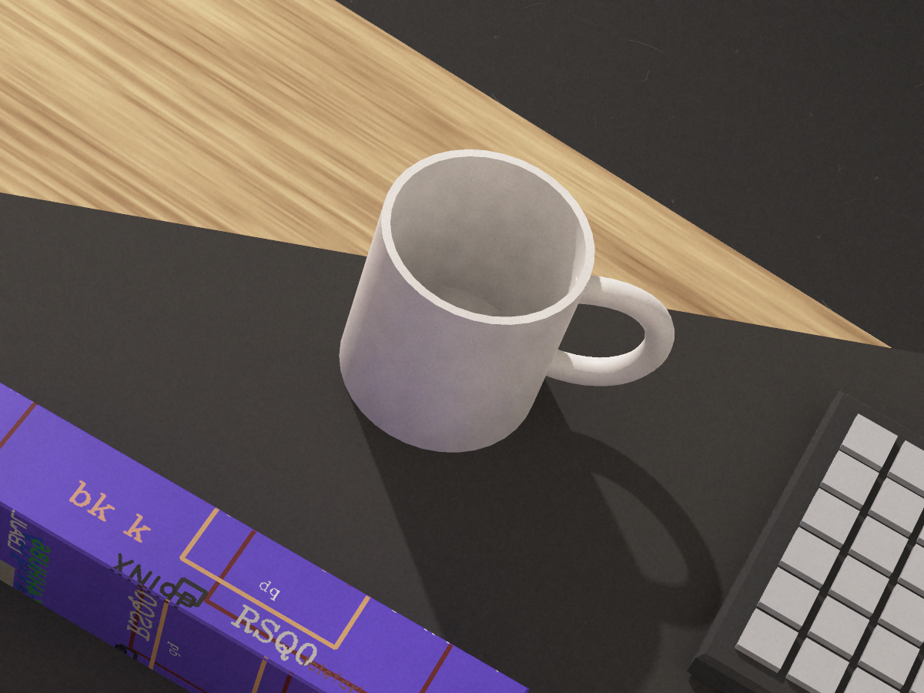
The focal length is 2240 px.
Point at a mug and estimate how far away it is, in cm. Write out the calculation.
Location: (488, 266)
Endpoints: (422, 159), (532, 405)
Size in the image = √((532 − 422)² + (405 − 159)²) = 269 px
Physical size ≈ 9.5 cm
Depth = focal length × physical size / size in the image = 2240 × 9.5 / 269 = 79.1 cm
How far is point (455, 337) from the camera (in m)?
0.71
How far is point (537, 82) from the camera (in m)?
1.87
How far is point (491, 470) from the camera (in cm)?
76.8
